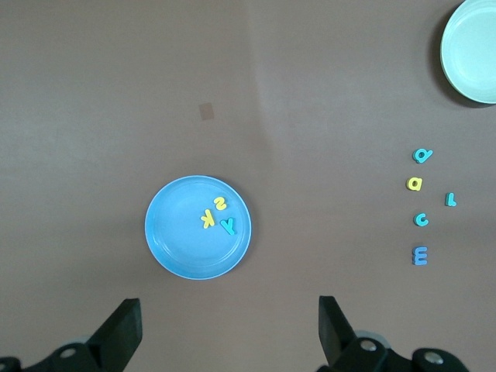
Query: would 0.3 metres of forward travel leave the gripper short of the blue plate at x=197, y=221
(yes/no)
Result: yes
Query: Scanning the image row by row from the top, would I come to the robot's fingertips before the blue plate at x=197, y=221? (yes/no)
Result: no
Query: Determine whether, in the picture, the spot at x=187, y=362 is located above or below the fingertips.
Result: below
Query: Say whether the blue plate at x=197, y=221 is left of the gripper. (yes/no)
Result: yes
